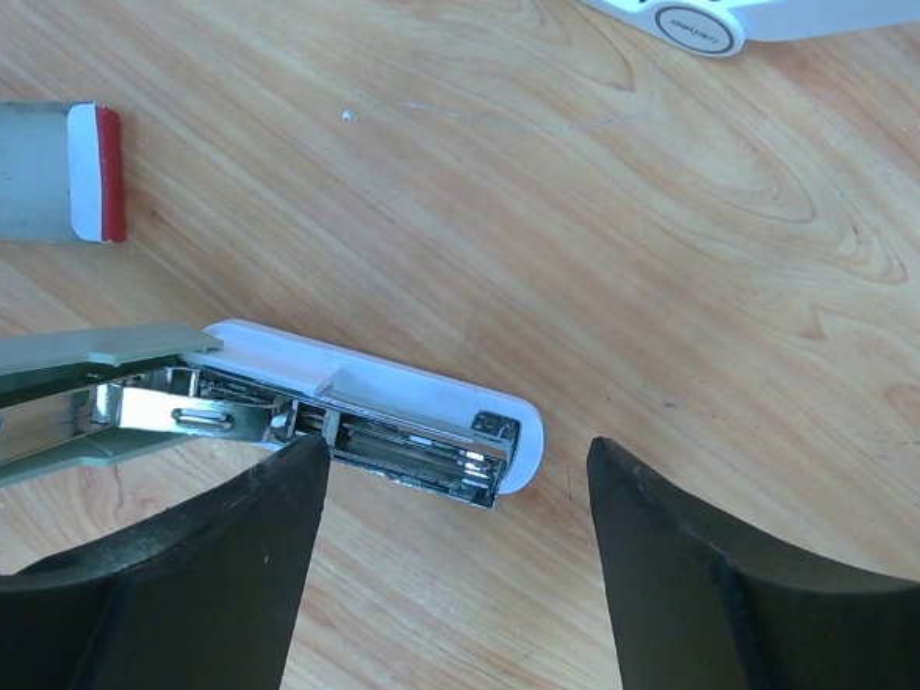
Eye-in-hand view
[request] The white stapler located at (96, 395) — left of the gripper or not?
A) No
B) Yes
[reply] B
